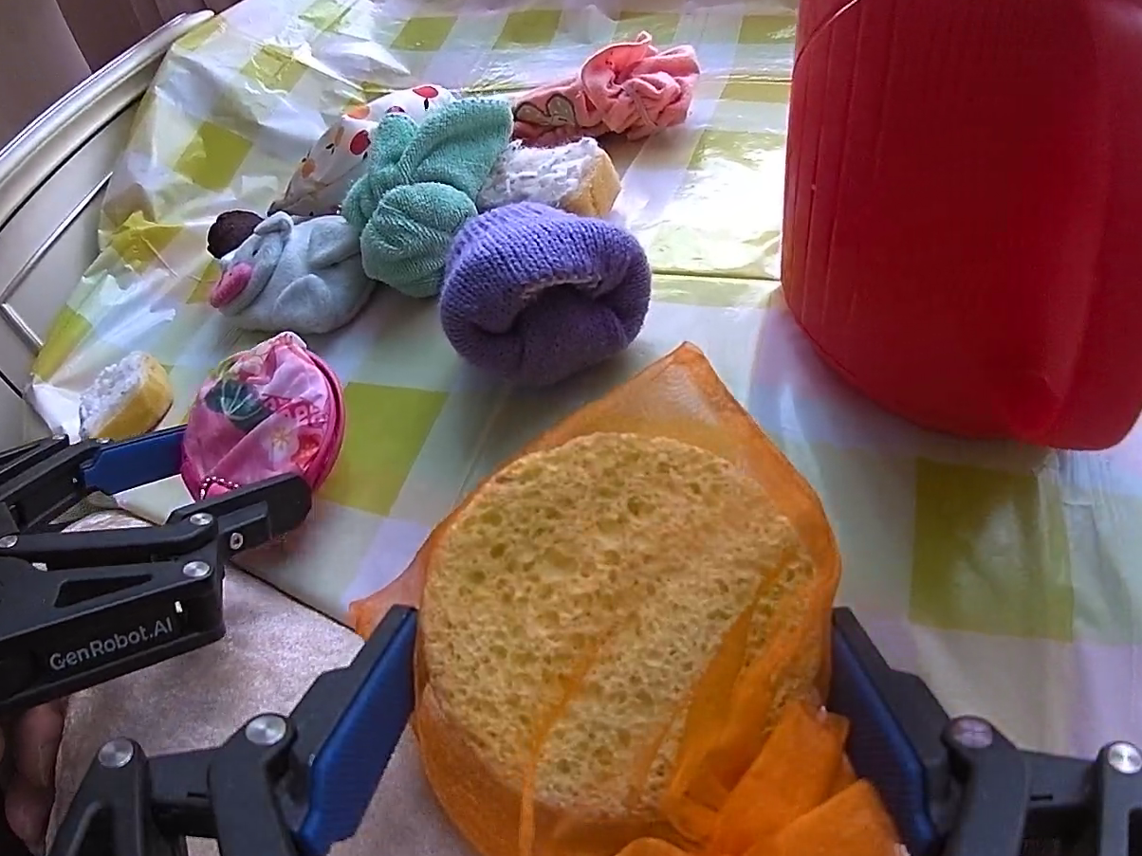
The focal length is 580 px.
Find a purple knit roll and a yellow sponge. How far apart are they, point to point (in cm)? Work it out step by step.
Purple knit roll: at (546, 294), depth ≈ 17.3 cm
Yellow sponge: at (130, 396), depth ≈ 22.8 cm
Gap across the image ≈ 24.0 cm
Depth gap = 22.8 - 17.3 = 5.5 cm
Straight-line distance = √(gap across the image² + depth gap²) = √(24.0² + 5.5²) = 24.6 cm
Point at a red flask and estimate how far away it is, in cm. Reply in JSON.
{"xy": [994, 122], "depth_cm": 8.7}
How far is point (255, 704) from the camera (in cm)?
14.5
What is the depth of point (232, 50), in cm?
33.6
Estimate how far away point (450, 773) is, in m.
0.096
